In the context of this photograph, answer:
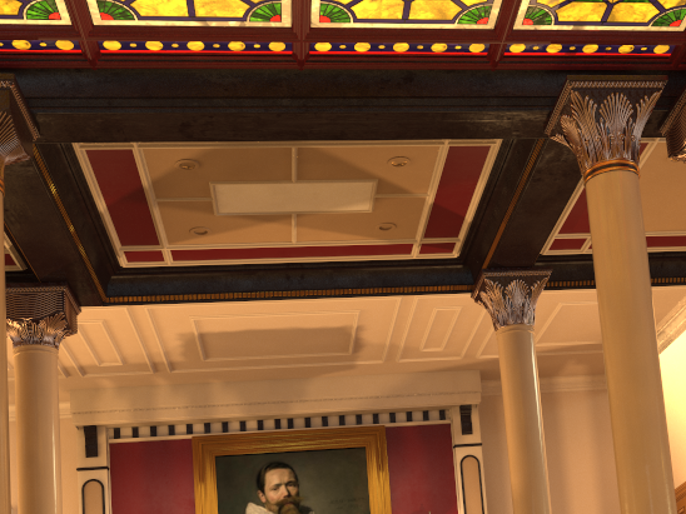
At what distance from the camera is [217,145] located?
8.47 meters

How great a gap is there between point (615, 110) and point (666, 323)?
6.72 m

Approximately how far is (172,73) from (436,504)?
333 inches

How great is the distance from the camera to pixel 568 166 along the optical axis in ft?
27.5

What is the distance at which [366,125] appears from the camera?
7.71 m

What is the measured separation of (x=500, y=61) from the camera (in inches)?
298

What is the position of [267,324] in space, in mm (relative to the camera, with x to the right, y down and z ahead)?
(-842, 757, 12511)

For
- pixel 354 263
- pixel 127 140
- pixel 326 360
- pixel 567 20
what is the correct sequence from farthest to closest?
pixel 326 360
pixel 354 263
pixel 127 140
pixel 567 20

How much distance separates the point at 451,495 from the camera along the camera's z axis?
14408 mm

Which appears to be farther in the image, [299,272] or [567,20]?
[299,272]

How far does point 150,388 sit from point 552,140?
7908mm

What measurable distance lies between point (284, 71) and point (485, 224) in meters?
2.97

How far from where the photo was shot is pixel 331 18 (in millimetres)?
7116

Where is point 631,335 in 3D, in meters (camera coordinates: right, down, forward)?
(1.80, 0.46, 6.75)

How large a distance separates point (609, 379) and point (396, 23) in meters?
2.55

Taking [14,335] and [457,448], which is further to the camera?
[457,448]

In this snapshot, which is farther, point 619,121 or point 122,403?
point 122,403

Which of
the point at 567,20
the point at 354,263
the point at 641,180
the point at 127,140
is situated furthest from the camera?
the point at 354,263

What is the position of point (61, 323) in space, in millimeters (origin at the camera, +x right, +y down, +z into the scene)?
(-2413, 605, 9952)

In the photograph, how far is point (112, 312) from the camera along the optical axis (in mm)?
11875

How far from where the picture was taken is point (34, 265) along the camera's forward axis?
957 centimetres

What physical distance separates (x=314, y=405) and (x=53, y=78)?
7.73m

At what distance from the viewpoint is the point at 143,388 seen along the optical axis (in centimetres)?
1440
